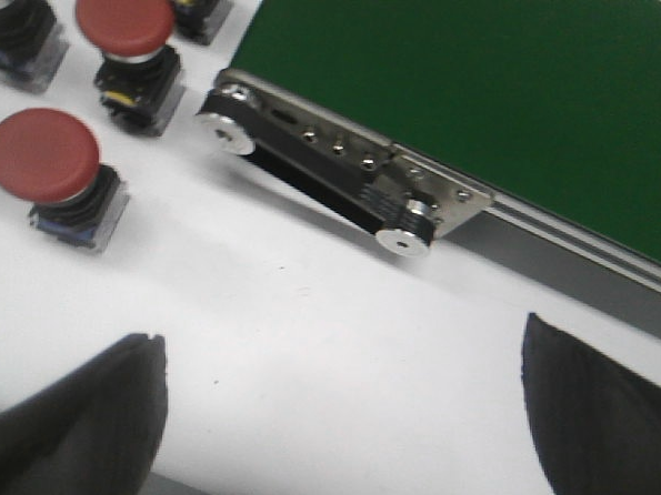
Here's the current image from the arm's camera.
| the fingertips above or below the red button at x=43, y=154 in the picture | below |
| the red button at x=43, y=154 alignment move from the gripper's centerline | 11.1 cm to the left; 3.0 cm up |
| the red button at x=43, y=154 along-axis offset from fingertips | 11.0 cm |
